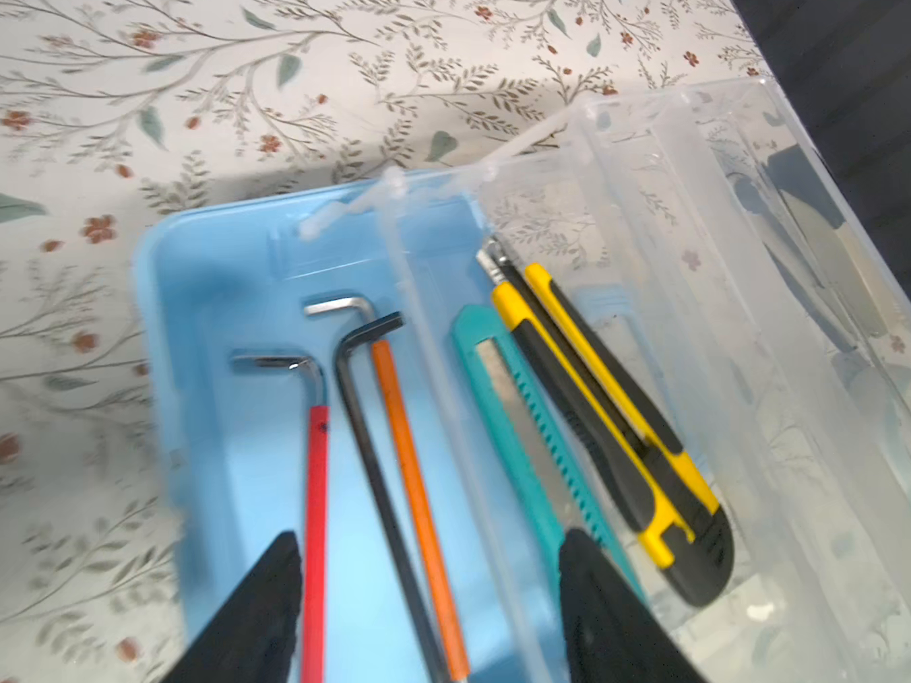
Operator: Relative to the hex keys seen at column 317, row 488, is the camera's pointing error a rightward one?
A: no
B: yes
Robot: B
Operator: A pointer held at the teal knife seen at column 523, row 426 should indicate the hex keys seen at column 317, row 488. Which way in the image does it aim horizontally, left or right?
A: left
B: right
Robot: A
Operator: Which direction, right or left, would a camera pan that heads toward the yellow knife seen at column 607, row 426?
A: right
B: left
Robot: A
